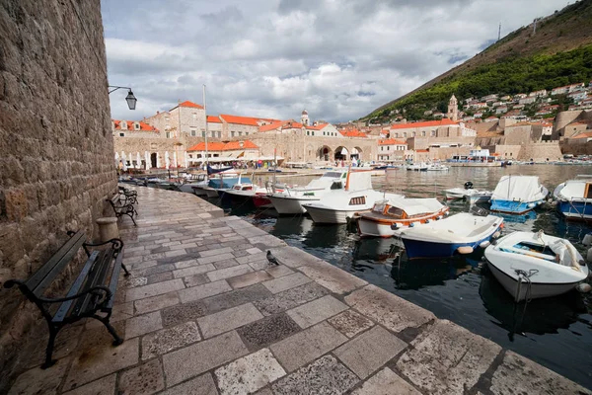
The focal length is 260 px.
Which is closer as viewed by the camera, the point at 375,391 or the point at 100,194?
the point at 375,391

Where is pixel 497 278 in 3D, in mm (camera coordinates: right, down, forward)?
(4434, 1789, 5727)

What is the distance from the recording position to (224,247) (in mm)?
4695

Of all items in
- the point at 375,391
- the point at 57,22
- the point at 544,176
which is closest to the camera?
the point at 375,391

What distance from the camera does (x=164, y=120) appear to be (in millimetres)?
47781

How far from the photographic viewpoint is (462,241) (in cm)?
702

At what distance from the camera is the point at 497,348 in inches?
84.5

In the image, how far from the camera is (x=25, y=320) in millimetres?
2107

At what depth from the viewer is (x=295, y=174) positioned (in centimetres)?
3356

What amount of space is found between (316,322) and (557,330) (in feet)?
16.0

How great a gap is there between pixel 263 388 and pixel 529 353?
4.51 m

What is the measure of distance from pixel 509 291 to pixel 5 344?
744cm

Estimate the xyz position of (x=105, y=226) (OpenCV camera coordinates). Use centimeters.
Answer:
(-320, 49, 437)

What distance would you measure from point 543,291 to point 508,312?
740 millimetres

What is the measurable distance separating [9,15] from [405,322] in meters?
4.27

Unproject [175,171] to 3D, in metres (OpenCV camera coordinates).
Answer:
(-16.22, -3.51, 34.97)

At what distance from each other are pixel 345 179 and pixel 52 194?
11.5 meters

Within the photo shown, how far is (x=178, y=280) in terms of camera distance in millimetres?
3379

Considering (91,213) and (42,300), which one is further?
(91,213)

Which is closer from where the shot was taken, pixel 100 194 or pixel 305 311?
pixel 305 311

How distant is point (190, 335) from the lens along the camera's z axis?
2.30 metres

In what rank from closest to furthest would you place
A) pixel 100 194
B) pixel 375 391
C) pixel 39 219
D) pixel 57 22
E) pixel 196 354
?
pixel 375 391, pixel 196 354, pixel 39 219, pixel 57 22, pixel 100 194

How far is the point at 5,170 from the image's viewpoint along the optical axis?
2002mm
